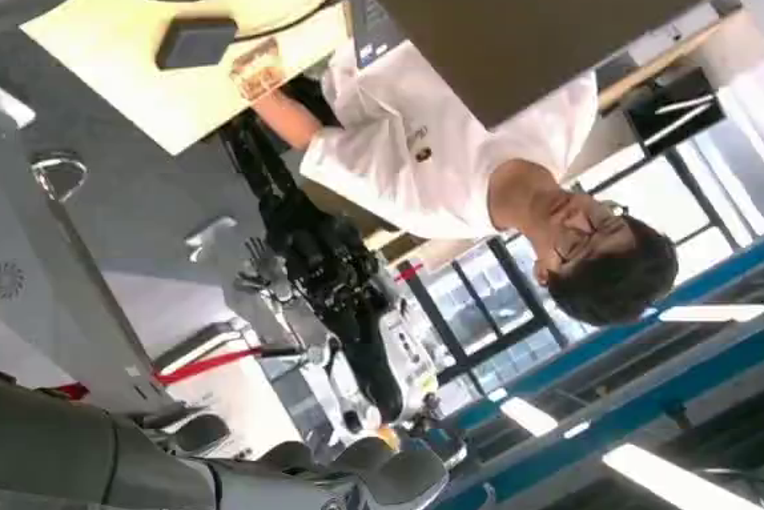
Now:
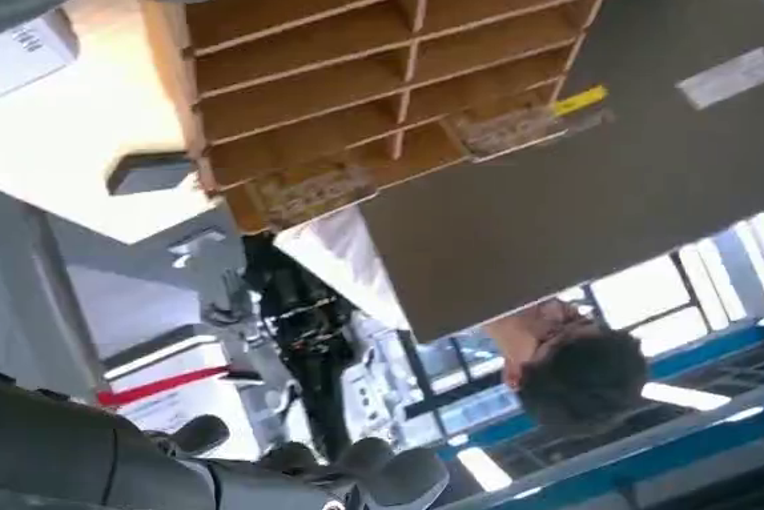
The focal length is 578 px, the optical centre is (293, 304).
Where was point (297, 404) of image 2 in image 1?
[339, 356]
